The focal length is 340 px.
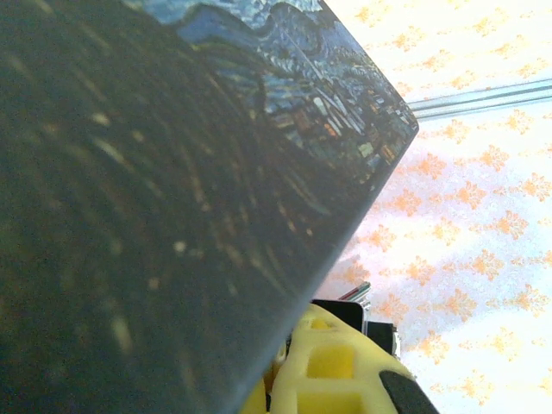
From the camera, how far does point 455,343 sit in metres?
0.62

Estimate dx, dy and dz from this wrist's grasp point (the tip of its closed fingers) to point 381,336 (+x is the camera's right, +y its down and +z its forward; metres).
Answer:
(0.069, 0.048, 0.122)

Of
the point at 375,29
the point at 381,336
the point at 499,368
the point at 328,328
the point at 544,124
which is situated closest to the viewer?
the point at 328,328

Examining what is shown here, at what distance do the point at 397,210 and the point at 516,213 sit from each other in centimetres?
22.2

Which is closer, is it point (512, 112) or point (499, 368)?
point (499, 368)

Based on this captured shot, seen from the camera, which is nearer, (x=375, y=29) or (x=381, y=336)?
(x=381, y=336)

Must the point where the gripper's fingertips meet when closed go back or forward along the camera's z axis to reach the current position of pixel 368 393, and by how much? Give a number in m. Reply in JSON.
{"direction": "back", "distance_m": 0.036}

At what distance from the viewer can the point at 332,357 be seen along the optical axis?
7.1cm

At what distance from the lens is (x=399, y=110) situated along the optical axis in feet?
0.39

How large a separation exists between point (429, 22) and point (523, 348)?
581 mm

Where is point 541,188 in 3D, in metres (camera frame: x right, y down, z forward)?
(0.529, -0.038, 0.659)

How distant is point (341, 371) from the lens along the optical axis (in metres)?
0.07

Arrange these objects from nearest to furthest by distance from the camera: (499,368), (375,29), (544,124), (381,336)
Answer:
1. (381,336)
2. (375,29)
3. (499,368)
4. (544,124)

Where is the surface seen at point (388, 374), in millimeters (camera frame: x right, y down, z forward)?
(22, 31, 62)

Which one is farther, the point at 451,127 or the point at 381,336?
the point at 451,127

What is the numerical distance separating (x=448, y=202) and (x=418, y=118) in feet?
0.64

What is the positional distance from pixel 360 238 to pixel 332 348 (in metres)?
0.67

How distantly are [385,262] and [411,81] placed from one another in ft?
1.20

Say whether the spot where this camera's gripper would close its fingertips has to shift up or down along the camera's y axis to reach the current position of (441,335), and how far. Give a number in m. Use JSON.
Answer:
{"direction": "down", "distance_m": 0.204}

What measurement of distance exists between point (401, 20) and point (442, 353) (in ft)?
1.91

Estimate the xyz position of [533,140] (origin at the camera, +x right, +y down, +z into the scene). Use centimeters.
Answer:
(53.3, -13.8, 68.4)

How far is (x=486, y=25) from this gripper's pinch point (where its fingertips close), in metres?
0.65

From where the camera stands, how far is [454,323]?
633 mm

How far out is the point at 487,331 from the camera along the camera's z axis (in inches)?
24.30

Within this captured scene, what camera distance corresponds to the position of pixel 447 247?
2.201ft

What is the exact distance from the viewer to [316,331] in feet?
0.26

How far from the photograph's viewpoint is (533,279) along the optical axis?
0.62 m
